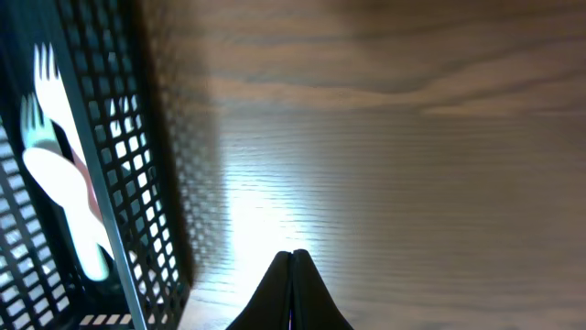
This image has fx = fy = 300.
Which is the more distant of point column 113, row 298 and point column 231, row 61? point column 113, row 298
What's the distance from my viewpoint to point column 364, row 195? about 22.9 cm
Determine whether point column 269, row 243 is positioned at a distance of less than 60 cm from the camera. Reply YES or NO. YES
how far away is point column 488, row 195 from the camera in this shot about 22.3 cm
Point column 290, row 214 and point column 95, row 55: which is further from the camera? point column 290, row 214
Can you measure point column 488, row 195 to point column 113, row 298? about 32.6 cm
